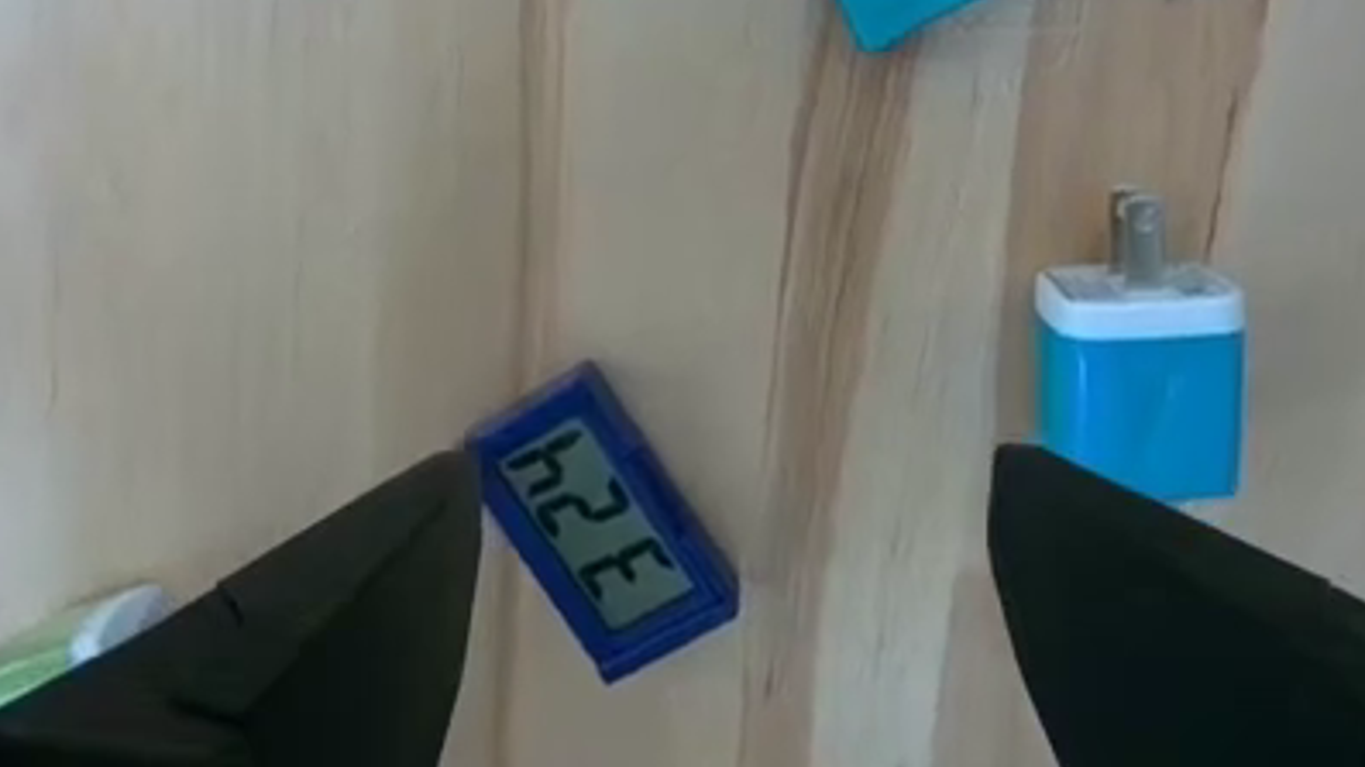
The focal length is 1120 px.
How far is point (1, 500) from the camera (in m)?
0.27
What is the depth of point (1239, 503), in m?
0.23
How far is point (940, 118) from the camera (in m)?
0.22
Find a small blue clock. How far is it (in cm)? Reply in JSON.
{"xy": [603, 524], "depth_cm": 23.5}
